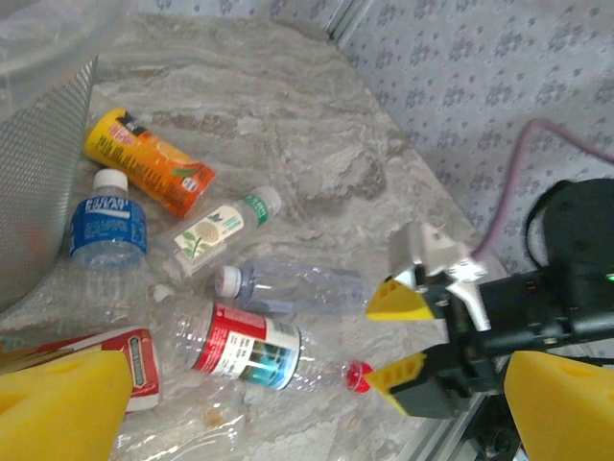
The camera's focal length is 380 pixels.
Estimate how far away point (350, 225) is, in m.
0.57
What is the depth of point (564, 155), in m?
0.67
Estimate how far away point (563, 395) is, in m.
0.07
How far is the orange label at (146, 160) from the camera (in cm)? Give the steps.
True size: about 12.0 cm
Opposite edges: (96, 126), (198, 196)
Size in the image = sqrt((198 - 96)^2 + (196 - 126)^2) = 124 px
Distance from the camera = focal length * true size / size in the image = 380 * 12.0 / 124 = 36.8 cm
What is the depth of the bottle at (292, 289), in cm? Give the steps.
True size: about 5.9 cm
Opposite edges: (291, 312), (294, 263)
Size in the image = sqrt((294 - 291)^2 + (312 - 263)^2) = 49 px
Distance from the camera = focal length * true size / size in the image = 380 * 5.9 / 49 = 45.8 cm
